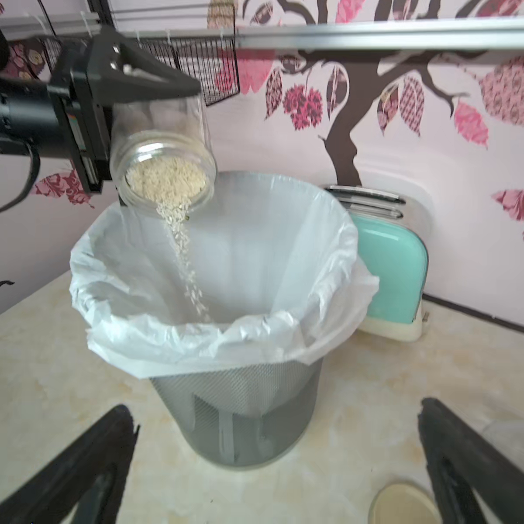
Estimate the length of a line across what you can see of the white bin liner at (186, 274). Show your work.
Real size ≈ 23.7 cm
Opposite edges: (70, 284), (360, 260)
Size in pixels = √((360 - 70)² + (284 - 260)²) = 291 px
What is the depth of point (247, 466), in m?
0.378
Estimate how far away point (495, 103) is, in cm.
44.9
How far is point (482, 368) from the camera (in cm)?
48.1
